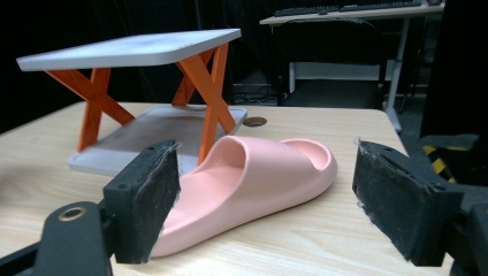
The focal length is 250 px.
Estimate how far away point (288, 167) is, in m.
0.266
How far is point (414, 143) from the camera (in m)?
1.613
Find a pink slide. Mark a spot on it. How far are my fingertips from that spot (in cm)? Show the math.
Where the fingertips would meet: pixel (263, 152), depth ≈ 11.2 cm
Pink slide: pixel (259, 175), depth ≈ 25.2 cm
Forward = object depth − fingertip depth = 25.2 − 11.2 = 14.0 cm
Right of the fingertips ≈ 0.7 cm
Down from the fingertips ≈ 3.1 cm
Distance = √(forward² + right² + down²) = √(14.0² + 0.7² + 3.1²) = 14.4 cm
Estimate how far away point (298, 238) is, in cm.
25.0
